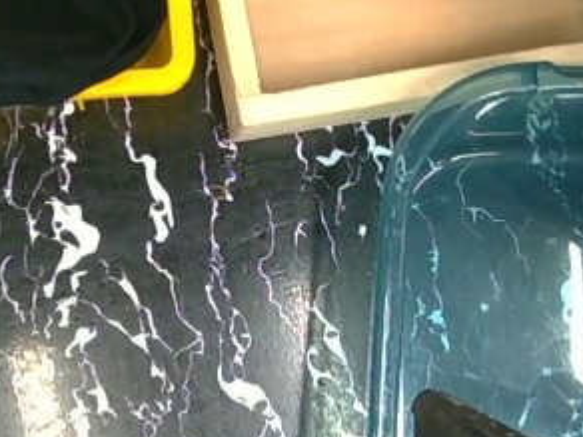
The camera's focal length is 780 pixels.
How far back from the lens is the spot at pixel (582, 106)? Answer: 45.7 cm
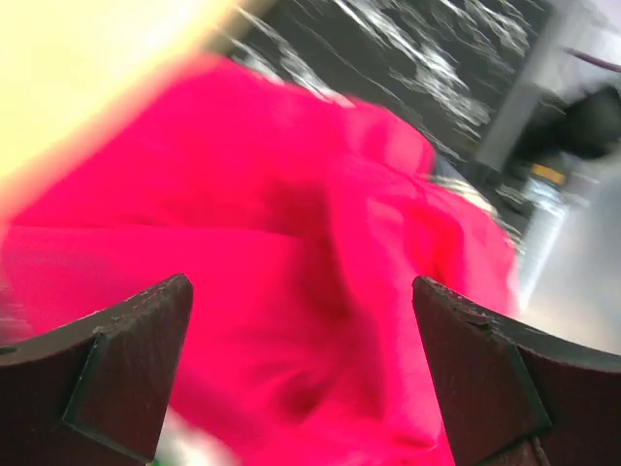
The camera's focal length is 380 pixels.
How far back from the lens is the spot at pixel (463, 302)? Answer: 11.2 cm
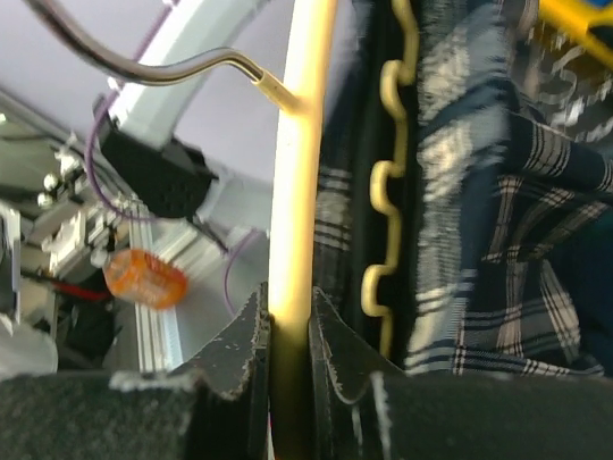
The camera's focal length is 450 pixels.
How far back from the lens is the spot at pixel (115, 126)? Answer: 41.4 cm
